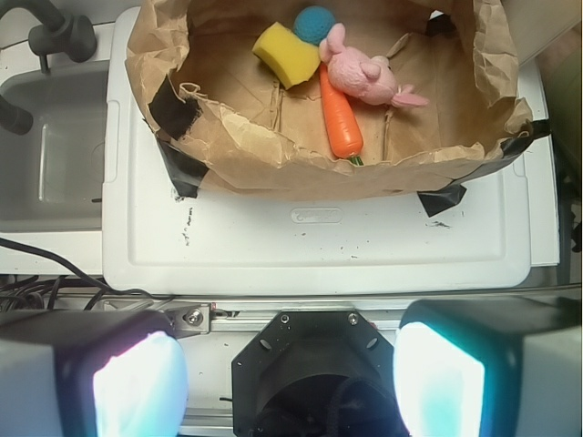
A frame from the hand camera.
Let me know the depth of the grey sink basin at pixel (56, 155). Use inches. 13.5in
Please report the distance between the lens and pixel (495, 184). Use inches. 10.9in
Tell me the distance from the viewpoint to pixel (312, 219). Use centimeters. 28.1cm
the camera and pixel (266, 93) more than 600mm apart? no
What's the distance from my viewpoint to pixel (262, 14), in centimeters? 27.6cm
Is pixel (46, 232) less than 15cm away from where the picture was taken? no
